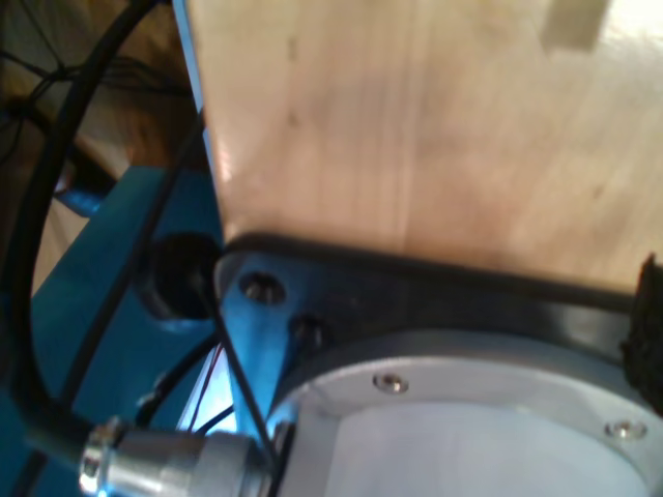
the surface at (171, 449) distance from viewpoint - 6.0 inches
the surface at (530, 282) distance from lens - 5.0 inches
measured depth of the surface at (276, 342) - 6.2 inches
the surface at (246, 31) to the surface at (276, 342) dist - 3.1 inches
lens-to-surface at (232, 81) distance - 4.4 inches
